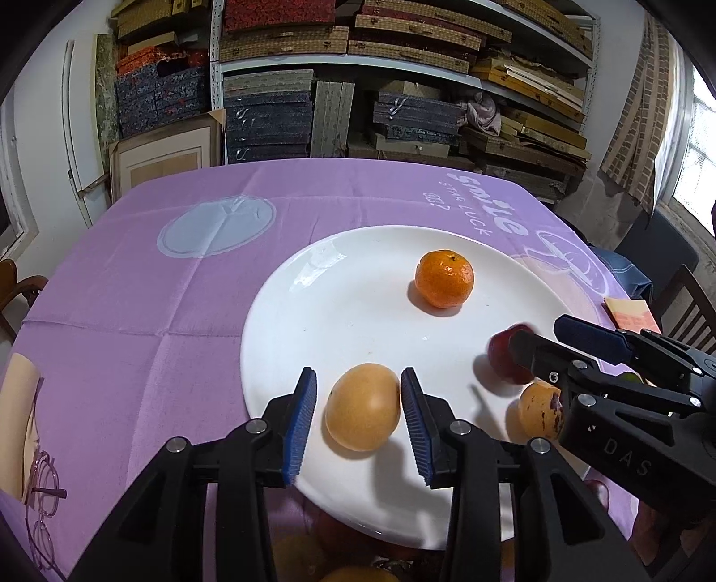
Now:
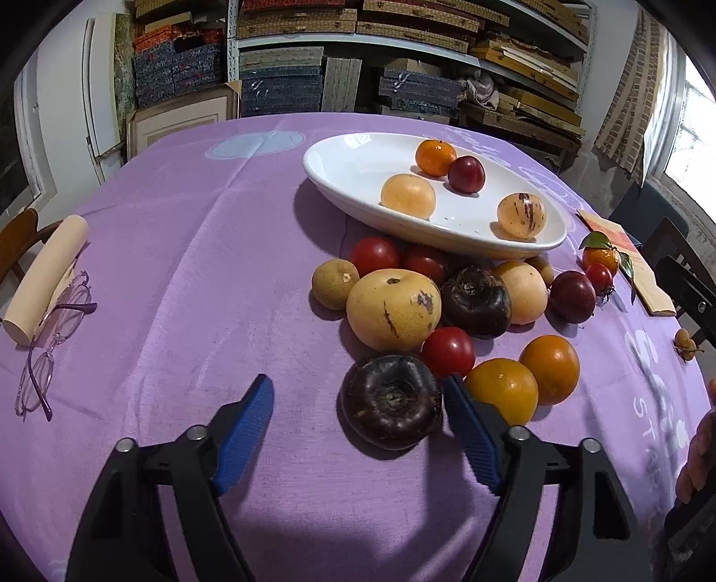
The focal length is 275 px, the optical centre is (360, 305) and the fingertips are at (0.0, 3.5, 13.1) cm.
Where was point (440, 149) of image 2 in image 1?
[449, 273]
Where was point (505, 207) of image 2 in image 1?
[529, 414]
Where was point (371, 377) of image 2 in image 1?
out of view
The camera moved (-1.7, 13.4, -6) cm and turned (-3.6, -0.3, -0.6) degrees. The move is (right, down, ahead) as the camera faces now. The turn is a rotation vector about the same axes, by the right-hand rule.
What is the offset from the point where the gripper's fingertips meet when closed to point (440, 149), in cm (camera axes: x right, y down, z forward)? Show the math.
In image 1: (449, 273)
Lens distortion: too large to triangulate
Depth ≈ 25.9 cm
Right of the camera ≈ 8.8 cm
Down from the camera ≈ -17.2 cm
From the fingertips = (right, down, depth) - fingertips = (8.8, -17.2, 25.9) - (0.0, 3.5, 13.1) = (8.8, -20.7, 12.8) cm
Is that point where the fingertips would close? no
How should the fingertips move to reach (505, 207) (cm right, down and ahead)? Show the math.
In image 1: (529, 414)
Lens distortion: too large to triangulate
Depth ≈ 19.4 cm
Right of the camera ≈ 11.9 cm
Down from the camera ≈ -8.1 cm
From the fingertips = (right, down, depth) - fingertips = (11.9, -8.1, 19.4) - (0.0, 3.5, 13.1) = (11.9, -11.6, 6.3) cm
Is that point where the fingertips would close? no
